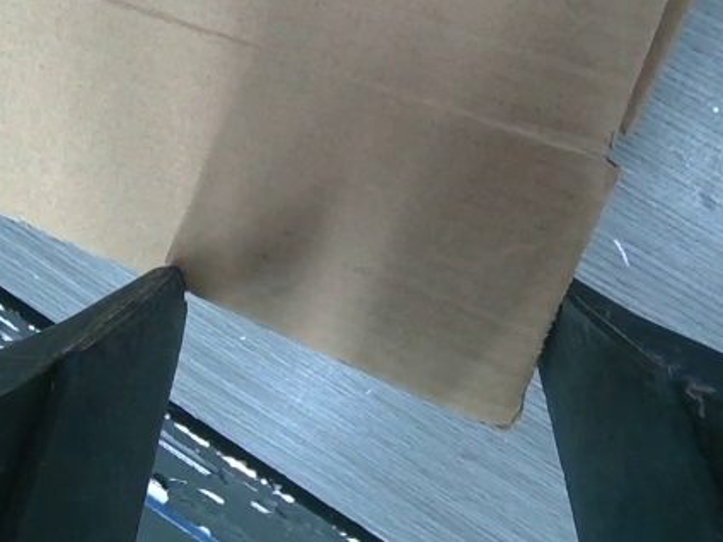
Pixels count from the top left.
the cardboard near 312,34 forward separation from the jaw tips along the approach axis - 0.7 in.
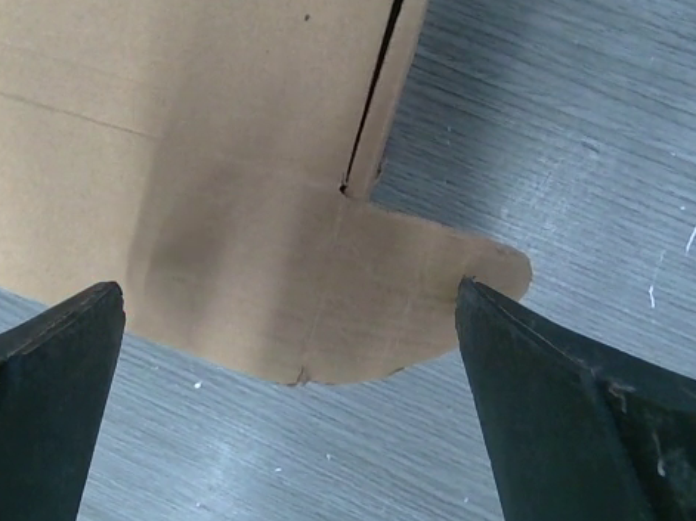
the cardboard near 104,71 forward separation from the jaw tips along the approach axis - 1.5 in.
